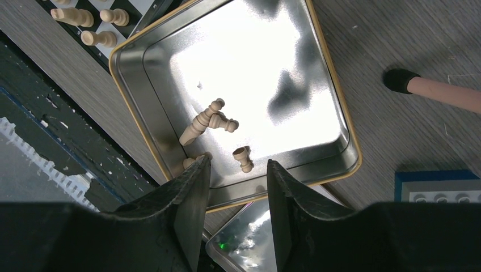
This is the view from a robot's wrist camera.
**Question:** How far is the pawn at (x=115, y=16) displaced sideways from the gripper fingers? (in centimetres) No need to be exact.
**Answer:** left 12 cm

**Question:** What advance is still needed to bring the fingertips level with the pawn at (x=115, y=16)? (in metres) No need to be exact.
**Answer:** 0.15 m

